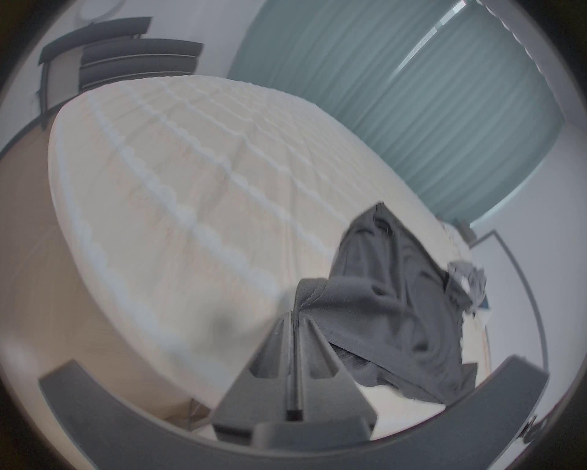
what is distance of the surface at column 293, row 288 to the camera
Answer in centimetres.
13.3 centimetres
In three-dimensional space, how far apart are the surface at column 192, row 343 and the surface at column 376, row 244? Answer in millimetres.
245 millimetres
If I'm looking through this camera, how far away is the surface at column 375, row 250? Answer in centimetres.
21.1 centimetres
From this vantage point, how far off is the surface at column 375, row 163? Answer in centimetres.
70.4 centimetres
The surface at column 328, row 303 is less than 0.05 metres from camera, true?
no
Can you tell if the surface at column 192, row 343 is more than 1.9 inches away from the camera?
yes
